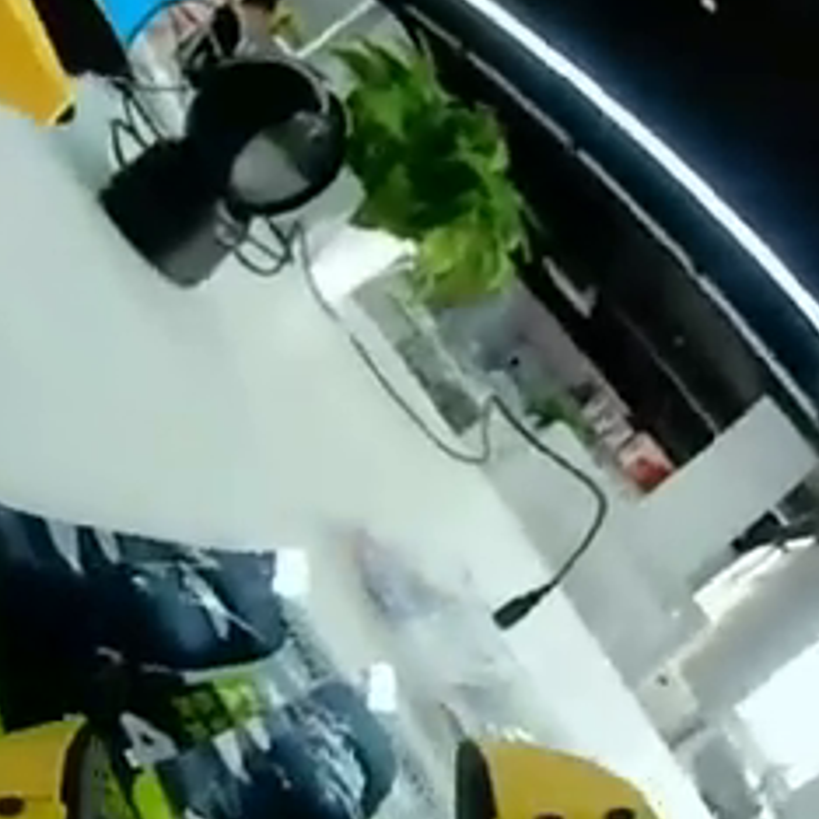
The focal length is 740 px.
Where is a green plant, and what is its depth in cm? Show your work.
Pixel: (425, 148)
Opposite edges: (363, 179), (506, 161)
Size in pixels = √((506 − 363)² + (179 − 161)²) = 144 px
Real size ≈ 16.9 cm
Distance = focal length × real size / size in pixels = 740 × 16.9 / 144 = 86.8 cm
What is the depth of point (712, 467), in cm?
477.3
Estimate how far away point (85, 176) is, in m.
0.400
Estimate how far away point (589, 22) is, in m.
3.506
